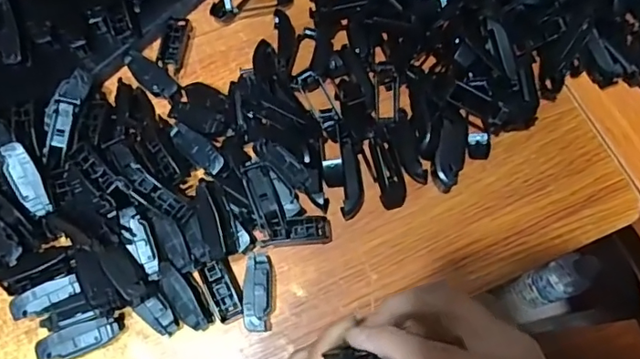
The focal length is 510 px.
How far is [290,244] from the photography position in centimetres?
34.8

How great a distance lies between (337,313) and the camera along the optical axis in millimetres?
338

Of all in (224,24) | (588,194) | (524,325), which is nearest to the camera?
(588,194)

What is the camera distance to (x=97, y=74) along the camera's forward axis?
381 mm

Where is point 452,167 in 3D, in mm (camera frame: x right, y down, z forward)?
(92, -9, 357)

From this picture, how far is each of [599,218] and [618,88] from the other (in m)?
0.111

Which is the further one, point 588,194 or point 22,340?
point 588,194

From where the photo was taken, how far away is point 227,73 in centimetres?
39.4

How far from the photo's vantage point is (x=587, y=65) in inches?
15.74

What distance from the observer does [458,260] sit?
0.350m

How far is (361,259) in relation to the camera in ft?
1.151

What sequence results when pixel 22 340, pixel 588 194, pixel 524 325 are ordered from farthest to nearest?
pixel 524 325, pixel 588 194, pixel 22 340

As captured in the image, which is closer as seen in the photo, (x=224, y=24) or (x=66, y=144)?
(x=66, y=144)

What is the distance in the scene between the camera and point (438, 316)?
0.249 meters

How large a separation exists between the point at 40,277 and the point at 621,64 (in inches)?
17.42

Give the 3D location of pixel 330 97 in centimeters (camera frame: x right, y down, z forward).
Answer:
(0.8, -6.2, 39.0)

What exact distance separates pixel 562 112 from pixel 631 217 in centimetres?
8.8

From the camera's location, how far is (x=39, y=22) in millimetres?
369

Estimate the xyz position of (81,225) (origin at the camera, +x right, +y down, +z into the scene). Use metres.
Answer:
(-0.141, 0.027, 0.302)

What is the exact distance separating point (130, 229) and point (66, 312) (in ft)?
0.207

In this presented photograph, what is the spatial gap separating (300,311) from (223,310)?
50mm

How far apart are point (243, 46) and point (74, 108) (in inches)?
5.31
